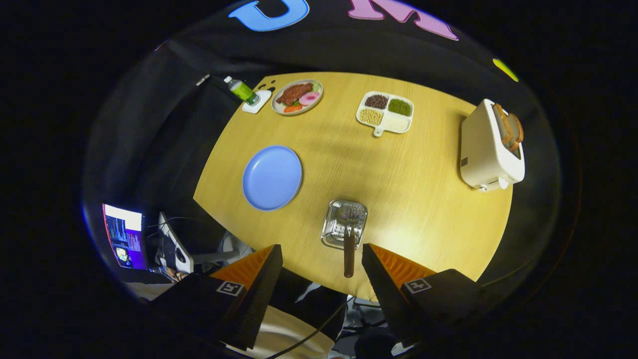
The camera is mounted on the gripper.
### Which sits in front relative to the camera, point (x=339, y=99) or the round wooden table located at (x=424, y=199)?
round wooden table located at (x=424, y=199)

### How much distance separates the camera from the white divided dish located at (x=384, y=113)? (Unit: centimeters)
39.5

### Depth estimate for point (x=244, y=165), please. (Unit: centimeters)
51.1

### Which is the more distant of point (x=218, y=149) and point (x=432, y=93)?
point (x=218, y=149)

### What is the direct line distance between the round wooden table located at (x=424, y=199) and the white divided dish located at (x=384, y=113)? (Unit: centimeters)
28.6

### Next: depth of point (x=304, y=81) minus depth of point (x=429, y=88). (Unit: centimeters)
12.2

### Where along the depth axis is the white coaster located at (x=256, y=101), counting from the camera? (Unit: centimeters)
57.1

